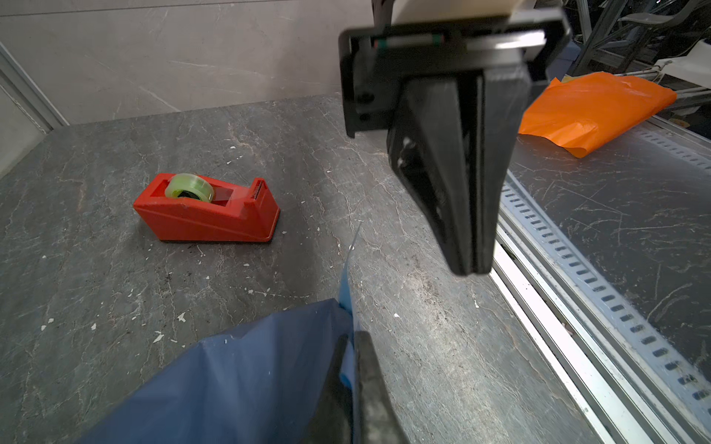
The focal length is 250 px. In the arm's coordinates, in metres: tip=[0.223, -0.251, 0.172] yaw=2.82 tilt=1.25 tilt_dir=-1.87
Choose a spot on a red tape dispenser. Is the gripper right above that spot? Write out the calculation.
Red tape dispenser: pixel (207, 211)
Going straight down, the gripper lands at: (365, 420)
Gap right in the image ≈ -0.182 m
Gap up in the image ≈ 0.179 m
Image right, in the arm's axes = (cos(yaw), sin(yaw)) = (cos(2.82), sin(2.82)) = (-0.949, 0.316)
Image up, in the arm's axes = (-sin(yaw), cos(yaw)) = (-0.316, -0.949)
Move = gap right × image right + gap up × image up = -0.182 × (-0.949, 0.316) + 0.179 × (-0.316, -0.949) = (0.116, -0.227) m
Target = tip + move = (0.223, -0.251) + (0.116, -0.227) = (0.339, -0.478) m
Length of the move = √(0.116² + (-0.227)²) = 0.255 m
Lined up (within 0.02 m)? 0.255 ≥ 0.02, so no
